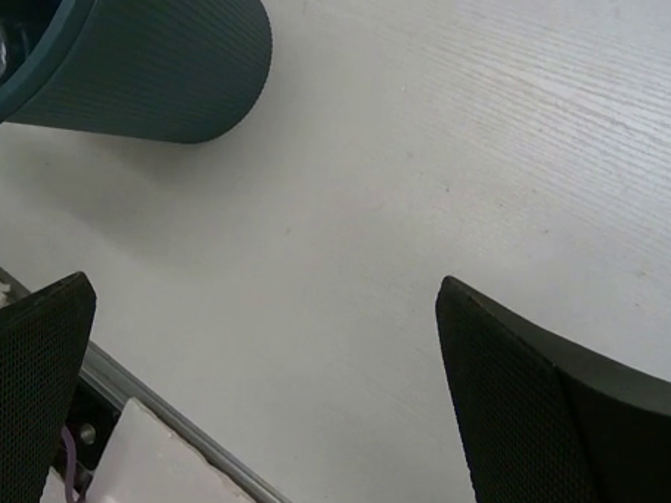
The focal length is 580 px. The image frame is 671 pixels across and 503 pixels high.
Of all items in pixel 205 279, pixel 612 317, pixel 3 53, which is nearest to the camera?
pixel 3 53

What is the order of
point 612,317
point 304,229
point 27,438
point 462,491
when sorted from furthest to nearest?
point 304,229, point 462,491, point 612,317, point 27,438

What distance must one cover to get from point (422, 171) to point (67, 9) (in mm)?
280

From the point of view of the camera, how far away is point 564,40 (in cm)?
42.0

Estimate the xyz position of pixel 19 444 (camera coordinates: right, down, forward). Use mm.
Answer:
(-60, 37, 106)

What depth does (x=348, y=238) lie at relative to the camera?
479 mm

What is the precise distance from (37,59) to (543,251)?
0.349 m

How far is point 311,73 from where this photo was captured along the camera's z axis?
19.37 inches

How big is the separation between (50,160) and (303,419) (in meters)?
0.386

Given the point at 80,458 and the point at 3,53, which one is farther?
the point at 80,458

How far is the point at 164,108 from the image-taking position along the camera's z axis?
0.409 m

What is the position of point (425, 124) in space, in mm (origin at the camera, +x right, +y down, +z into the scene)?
(70, -100, 457)

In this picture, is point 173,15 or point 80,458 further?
point 80,458

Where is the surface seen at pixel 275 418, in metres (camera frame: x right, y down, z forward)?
(-0.053, 0.144, 0.504)

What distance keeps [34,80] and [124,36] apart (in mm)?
61

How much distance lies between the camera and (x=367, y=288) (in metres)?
0.474

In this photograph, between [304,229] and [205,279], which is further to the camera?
[205,279]

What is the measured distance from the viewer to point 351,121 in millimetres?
479

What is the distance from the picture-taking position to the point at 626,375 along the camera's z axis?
0.297ft

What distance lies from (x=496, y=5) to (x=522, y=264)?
0.645ft

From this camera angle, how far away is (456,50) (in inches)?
17.63

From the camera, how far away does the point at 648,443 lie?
0.067 meters

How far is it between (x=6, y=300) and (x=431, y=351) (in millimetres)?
471
